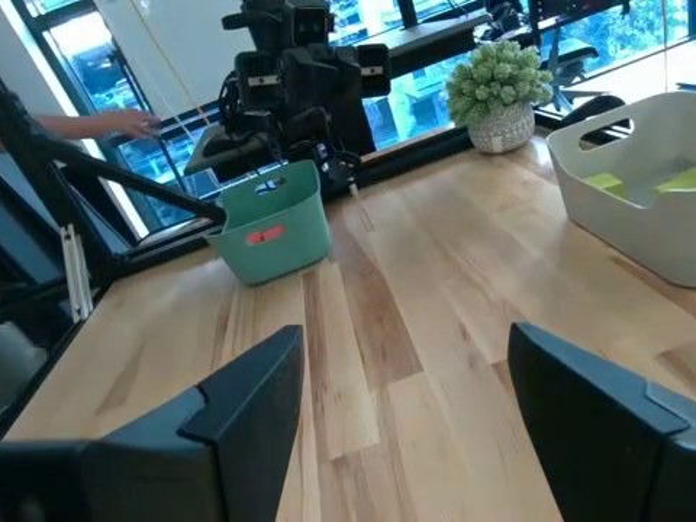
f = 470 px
The surface at (71, 432) appears at a camera distance of four hundred thirty-three millimetres.
In this image, the depth of the surface at (316, 384) is roughly three hundred seventy-four millimetres.
The estimated depth of the surface at (380, 386) from the camera is three hundred forty-eight millimetres.
